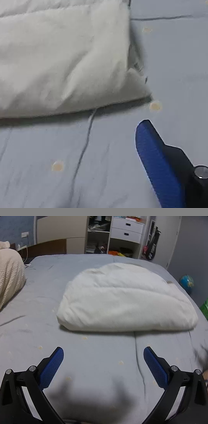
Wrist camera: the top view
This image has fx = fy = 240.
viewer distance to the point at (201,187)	3 inches
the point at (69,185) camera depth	8 inches
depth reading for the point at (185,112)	9 inches
